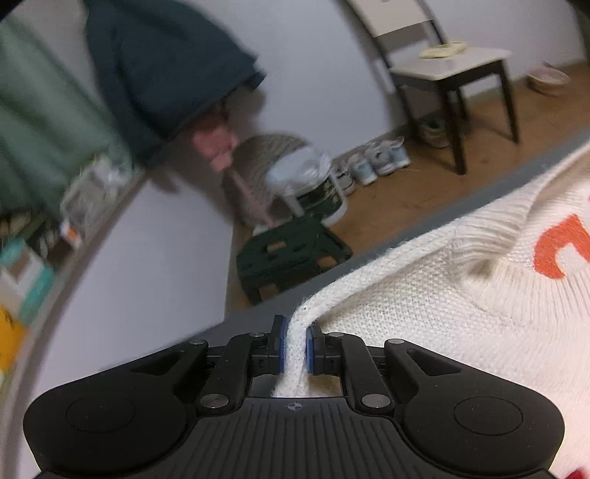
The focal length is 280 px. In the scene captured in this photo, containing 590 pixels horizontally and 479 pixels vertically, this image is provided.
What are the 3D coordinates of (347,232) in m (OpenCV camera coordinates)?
(0.189, -0.084, 0.999)

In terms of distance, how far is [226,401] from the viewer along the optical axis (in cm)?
6.0

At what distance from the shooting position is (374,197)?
104.7cm

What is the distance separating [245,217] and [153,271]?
0.664 meters

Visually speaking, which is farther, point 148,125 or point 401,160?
point 401,160

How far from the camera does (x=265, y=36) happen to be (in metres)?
0.902

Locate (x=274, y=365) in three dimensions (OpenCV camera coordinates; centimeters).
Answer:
(-0.8, 4.0, 9.5)

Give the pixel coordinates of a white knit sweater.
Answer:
[424,313]

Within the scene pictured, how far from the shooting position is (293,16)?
85.3cm

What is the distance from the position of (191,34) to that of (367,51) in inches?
30.81

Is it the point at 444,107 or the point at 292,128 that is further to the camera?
the point at 292,128

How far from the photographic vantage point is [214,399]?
6.1 cm

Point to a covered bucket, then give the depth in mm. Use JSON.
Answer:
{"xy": [317, 184], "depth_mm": 961}

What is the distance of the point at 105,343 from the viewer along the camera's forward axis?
1.589 ft

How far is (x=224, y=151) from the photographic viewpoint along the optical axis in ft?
2.995

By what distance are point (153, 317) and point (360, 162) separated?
3.280 ft

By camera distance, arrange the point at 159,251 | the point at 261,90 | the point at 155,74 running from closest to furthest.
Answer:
the point at 155,74
the point at 159,251
the point at 261,90

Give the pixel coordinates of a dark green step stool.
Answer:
(291, 254)

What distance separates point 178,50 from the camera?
0.614m

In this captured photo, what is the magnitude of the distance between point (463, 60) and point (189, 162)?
1.187 metres
